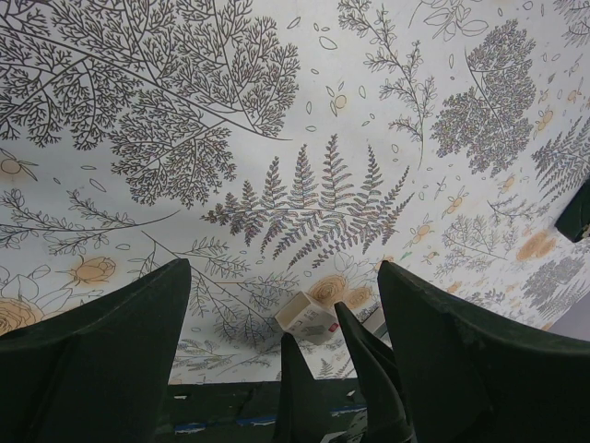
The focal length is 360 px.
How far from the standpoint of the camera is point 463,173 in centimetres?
28.4

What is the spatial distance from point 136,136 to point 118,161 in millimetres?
15

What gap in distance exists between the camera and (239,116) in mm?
178

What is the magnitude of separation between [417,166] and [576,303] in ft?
2.109

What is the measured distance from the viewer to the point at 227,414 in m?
0.356

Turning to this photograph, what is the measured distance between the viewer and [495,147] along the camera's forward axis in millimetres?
281

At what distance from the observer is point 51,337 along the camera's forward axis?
0.070 metres

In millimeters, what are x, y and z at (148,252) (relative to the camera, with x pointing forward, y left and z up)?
(201, 77, -15)

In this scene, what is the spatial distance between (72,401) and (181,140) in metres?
0.128

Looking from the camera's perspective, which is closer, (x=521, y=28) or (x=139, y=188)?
(x=139, y=188)

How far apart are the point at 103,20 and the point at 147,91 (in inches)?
1.15

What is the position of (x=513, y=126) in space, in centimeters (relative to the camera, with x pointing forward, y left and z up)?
(27.6, -17.4, 7.5)

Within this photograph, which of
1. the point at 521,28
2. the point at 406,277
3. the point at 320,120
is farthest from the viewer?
the point at 521,28

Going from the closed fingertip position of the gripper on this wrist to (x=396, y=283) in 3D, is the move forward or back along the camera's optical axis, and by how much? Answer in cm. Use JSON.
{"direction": "back", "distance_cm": 2.4}

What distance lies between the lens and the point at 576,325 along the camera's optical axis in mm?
699

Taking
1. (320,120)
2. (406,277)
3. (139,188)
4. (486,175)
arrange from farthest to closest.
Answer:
1. (486,175)
2. (320,120)
3. (139,188)
4. (406,277)

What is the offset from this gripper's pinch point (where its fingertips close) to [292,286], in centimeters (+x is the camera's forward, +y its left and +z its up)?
(12.5, -0.5, -2.9)

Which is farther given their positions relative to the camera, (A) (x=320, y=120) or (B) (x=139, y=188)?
(A) (x=320, y=120)

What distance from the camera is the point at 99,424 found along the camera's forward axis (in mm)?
79

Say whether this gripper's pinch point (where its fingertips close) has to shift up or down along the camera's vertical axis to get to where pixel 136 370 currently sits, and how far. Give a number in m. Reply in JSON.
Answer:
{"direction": "down", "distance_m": 0.021}

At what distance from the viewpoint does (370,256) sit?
29.4 centimetres

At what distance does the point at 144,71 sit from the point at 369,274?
0.761 ft

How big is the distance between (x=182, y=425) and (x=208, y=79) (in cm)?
30.7

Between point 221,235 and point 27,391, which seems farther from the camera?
point 221,235

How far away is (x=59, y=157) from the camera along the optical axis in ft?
0.504

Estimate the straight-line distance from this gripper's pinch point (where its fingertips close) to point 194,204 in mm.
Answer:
74

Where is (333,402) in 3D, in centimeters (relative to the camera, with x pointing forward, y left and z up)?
(44.7, -5.7, -22.1)
